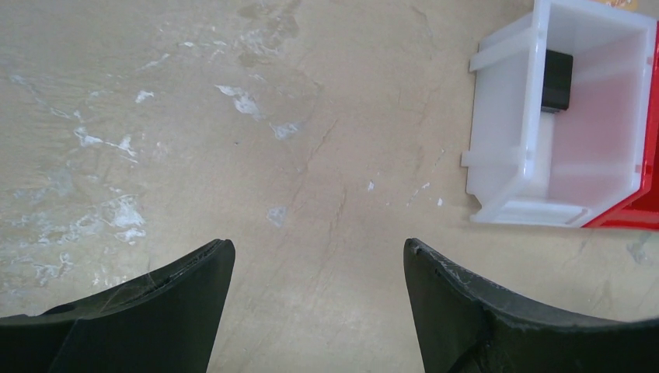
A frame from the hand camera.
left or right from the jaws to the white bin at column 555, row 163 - right
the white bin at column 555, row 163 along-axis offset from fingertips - 17 centimeters
